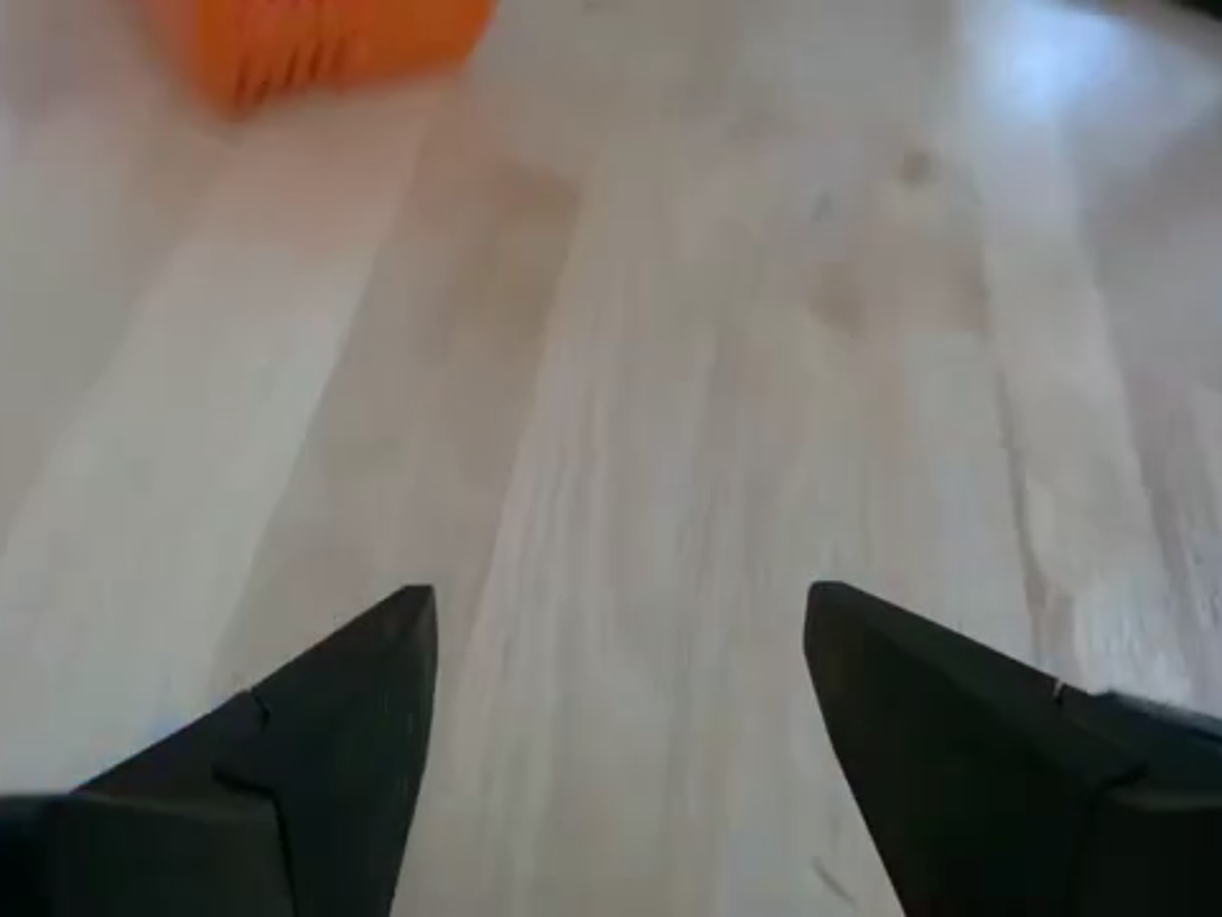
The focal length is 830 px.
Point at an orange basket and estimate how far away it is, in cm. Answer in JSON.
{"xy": [258, 49], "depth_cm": 21.6}
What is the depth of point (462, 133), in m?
0.241
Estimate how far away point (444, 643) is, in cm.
16.9
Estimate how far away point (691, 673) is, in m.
0.180
